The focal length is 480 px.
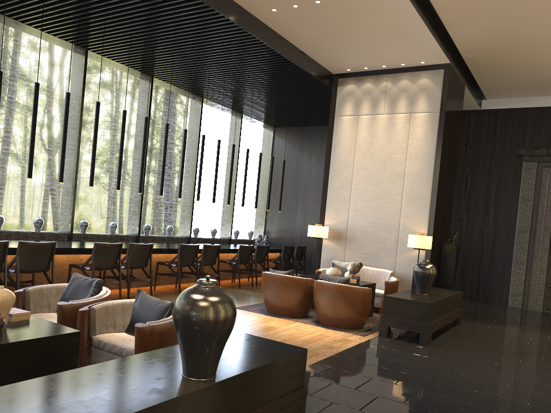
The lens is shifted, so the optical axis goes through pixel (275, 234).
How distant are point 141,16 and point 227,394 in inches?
231

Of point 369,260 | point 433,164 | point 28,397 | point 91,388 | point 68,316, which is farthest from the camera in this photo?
point 369,260

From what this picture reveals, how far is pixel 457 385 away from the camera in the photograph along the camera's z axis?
4246mm

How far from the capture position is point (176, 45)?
7.59m

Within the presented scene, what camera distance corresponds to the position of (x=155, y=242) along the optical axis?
9929mm

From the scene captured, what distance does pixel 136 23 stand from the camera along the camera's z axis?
675 centimetres

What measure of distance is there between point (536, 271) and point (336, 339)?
6181mm

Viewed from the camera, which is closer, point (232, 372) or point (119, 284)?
point (232, 372)

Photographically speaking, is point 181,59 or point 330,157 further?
point 330,157

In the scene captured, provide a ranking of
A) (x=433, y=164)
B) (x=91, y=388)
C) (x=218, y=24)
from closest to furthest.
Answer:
(x=91, y=388) < (x=218, y=24) < (x=433, y=164)

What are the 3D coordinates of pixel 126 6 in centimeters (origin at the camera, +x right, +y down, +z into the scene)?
(-195, -299, 624)

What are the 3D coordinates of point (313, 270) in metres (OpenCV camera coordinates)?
(0.69, 0.66, 8.71)

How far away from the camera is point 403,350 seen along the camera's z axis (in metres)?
5.35

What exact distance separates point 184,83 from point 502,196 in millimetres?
7042

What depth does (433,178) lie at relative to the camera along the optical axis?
7927mm

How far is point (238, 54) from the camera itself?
7.71 meters

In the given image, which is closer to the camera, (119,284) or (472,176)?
(119,284)

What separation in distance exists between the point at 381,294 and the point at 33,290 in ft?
17.1

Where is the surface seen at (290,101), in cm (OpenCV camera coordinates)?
(33, -287, 1029)

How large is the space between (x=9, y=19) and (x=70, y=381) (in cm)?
694

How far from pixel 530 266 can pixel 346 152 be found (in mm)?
4586

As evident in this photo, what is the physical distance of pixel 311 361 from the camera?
4600 mm

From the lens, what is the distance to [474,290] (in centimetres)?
1035
